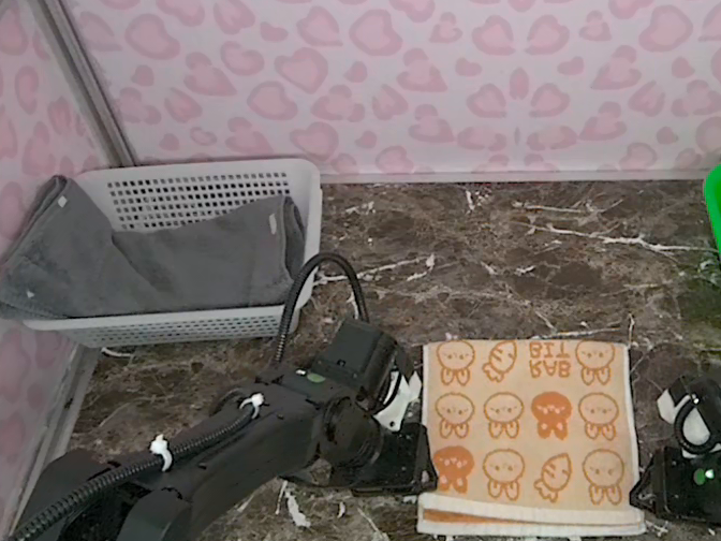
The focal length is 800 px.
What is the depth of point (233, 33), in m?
1.077
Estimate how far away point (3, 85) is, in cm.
95.7
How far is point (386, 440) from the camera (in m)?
0.788
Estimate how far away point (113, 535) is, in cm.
49.2
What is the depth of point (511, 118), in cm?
118.1
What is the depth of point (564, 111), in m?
1.176
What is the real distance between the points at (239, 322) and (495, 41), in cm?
49.8
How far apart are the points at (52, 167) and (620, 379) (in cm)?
79.4
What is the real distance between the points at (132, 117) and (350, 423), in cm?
71.3
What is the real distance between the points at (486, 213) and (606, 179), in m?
0.198
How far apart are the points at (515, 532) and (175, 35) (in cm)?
77.2
